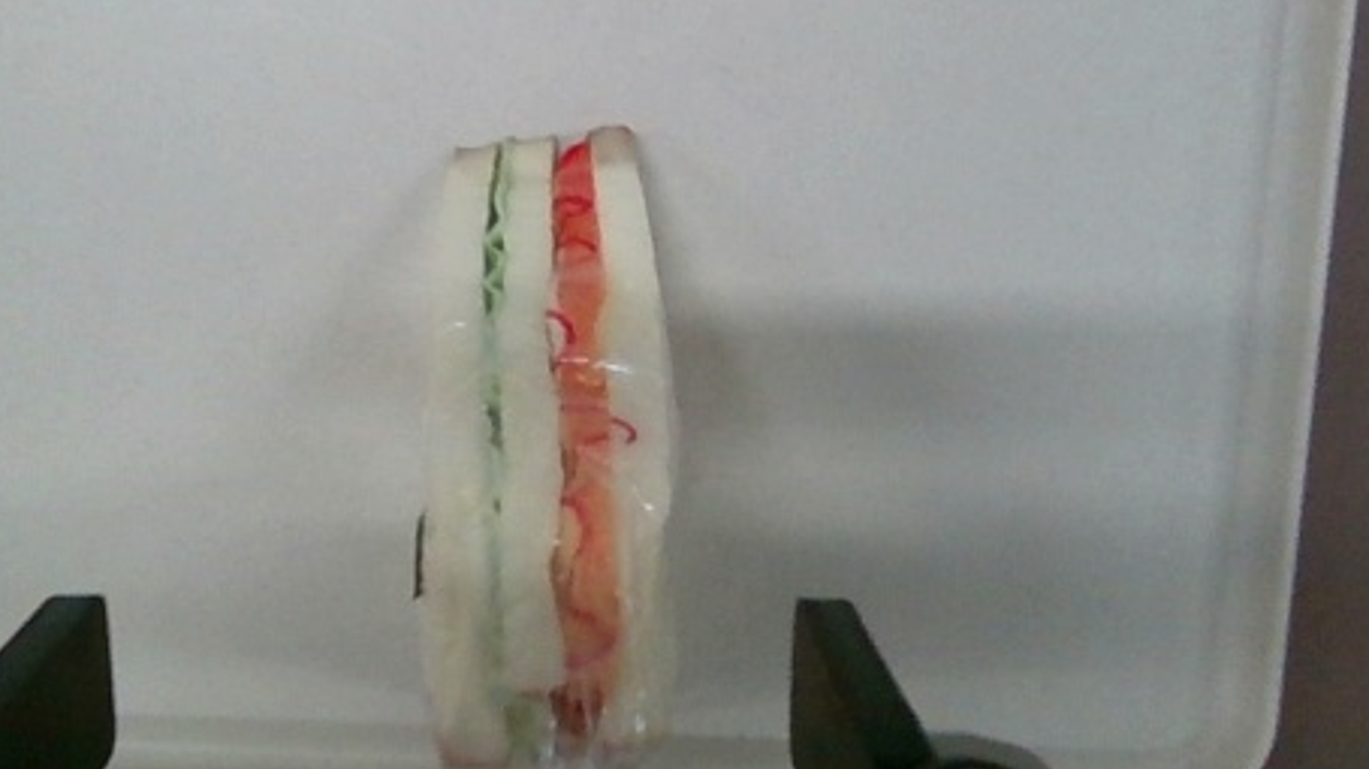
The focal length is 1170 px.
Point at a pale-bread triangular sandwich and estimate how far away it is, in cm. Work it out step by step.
Location: (547, 462)
Opposite edges: (426, 445), (673, 456)
Size in pixels = sqrt((673 - 426)**2 + (456 - 445)**2) = 247 px
Physical size ~ 5.1 cm
Distance from the camera = focal length * physical size / size in pixels = 1170 * 5.1 / 247 = 24.2 cm
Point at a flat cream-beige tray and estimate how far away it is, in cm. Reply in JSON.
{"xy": [122, 101], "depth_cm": 30.0}
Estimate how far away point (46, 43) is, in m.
0.299
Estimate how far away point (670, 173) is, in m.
0.300
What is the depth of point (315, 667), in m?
0.316
